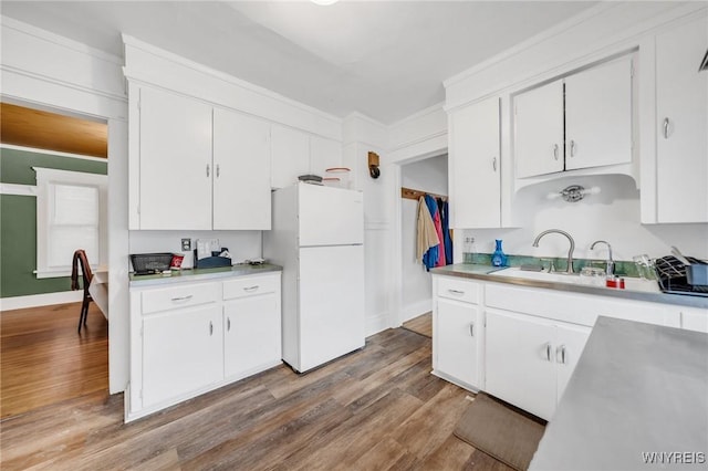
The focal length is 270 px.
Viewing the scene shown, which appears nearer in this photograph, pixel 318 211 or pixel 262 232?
pixel 318 211

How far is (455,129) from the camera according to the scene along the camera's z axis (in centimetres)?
234

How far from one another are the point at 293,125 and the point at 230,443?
2655mm

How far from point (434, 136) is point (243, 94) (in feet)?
6.33

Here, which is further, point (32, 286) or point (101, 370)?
point (32, 286)

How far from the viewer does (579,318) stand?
60.4 inches

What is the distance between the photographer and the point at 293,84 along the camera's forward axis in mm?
2480

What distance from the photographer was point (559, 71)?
1837 mm

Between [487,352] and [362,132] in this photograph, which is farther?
[362,132]

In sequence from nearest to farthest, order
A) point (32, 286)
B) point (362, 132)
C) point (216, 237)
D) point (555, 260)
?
point (555, 260), point (216, 237), point (362, 132), point (32, 286)

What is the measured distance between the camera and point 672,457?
0.32m

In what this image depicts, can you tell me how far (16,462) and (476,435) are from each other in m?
2.56

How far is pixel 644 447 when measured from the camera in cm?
34

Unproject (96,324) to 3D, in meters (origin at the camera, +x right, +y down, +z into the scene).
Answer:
(-3.45, 1.19, 3.58)

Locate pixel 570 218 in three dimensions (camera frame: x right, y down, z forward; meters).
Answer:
(1.64, -0.13, 2.03)

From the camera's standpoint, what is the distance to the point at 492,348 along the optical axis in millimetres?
1864

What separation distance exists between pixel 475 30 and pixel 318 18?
1.07 m

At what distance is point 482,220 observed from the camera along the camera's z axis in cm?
221

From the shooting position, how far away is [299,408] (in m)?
1.87

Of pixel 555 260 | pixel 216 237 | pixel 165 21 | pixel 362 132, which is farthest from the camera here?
pixel 362 132

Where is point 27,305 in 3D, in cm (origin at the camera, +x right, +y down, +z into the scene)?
(-502, 108, 410)

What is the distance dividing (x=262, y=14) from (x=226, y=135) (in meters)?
0.99

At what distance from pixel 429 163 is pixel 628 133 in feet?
8.32
